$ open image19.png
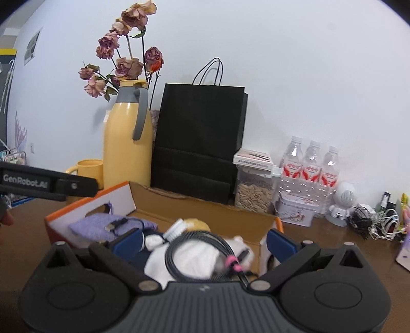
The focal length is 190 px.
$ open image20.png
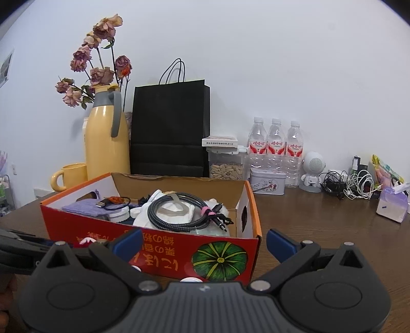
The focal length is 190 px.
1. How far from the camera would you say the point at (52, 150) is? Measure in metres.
Depth: 0.831 m.
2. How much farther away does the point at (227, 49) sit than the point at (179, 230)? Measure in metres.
Roughly 0.336 m farther from the camera.
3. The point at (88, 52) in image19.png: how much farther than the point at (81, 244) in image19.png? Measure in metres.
I'd say 0.463 m.
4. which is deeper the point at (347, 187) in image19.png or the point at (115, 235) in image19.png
The more distant is the point at (347, 187) in image19.png.
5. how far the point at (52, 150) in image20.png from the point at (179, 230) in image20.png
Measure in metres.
They're about 1.076 m apart.
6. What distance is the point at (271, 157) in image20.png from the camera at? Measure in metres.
Approximately 0.595 m.
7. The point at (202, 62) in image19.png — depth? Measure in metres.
0.566 m from the camera.
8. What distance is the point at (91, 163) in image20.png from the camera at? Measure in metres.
0.482 m.
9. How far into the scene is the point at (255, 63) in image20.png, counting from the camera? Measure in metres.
Close to 0.564 m.
